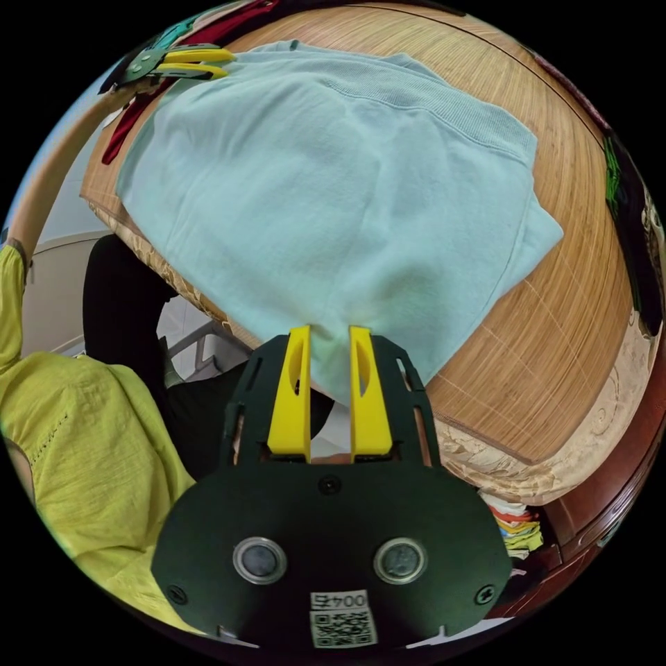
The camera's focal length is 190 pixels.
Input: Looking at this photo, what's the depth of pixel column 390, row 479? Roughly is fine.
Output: 2 in.
